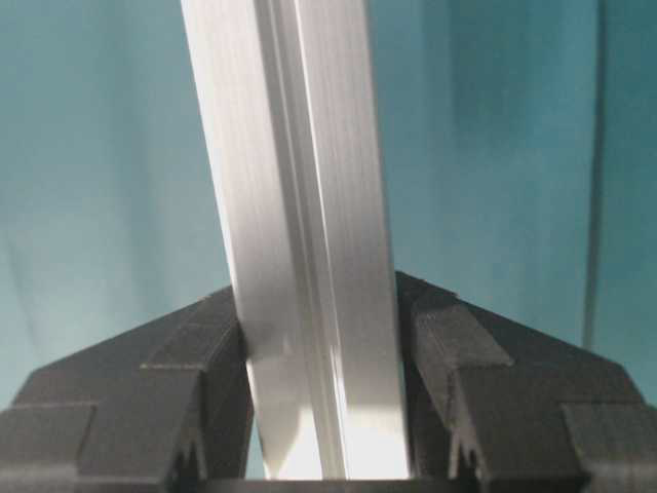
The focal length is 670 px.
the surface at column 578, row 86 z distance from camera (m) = 0.330
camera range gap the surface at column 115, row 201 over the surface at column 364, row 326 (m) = 0.248
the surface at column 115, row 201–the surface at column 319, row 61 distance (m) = 0.283
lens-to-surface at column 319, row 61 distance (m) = 0.105
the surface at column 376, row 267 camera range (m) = 0.113
